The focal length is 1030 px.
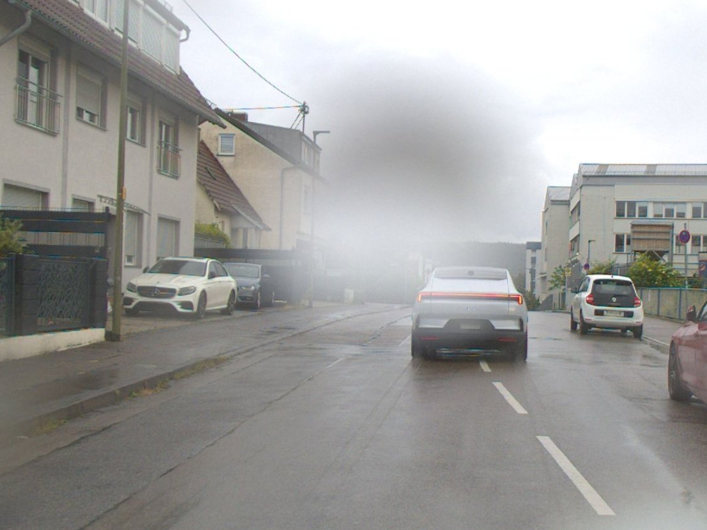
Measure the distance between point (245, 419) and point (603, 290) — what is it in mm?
18035

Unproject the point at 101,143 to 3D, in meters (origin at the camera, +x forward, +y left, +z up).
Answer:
(27.33, 6.43, 2.96)

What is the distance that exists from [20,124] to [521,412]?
50.7 feet

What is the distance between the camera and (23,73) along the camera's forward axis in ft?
76.7

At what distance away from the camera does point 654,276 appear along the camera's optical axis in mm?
43901

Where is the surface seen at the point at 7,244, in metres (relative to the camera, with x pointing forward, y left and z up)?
(16.82, 5.36, 0.30)

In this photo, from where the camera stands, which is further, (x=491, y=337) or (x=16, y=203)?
(x=16, y=203)

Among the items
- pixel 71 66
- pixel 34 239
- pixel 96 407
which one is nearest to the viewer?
pixel 96 407

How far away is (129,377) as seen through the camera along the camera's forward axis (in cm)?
1335

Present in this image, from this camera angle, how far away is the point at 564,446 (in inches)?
338

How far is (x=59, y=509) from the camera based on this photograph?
6.91 meters

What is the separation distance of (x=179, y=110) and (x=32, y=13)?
42.7ft

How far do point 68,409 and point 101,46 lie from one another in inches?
637

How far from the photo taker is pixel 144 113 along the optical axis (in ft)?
101

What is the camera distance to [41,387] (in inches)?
476

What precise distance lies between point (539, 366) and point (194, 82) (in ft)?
76.6

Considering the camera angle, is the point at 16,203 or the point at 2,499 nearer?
the point at 2,499

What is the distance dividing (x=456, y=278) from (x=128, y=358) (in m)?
5.26

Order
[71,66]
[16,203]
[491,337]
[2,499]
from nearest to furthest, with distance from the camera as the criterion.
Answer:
[2,499], [491,337], [16,203], [71,66]

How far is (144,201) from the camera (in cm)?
3078

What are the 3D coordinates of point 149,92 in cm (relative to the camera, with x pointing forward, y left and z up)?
(3109, 594, 481)

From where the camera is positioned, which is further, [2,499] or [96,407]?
[96,407]

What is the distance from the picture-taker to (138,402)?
39.9ft
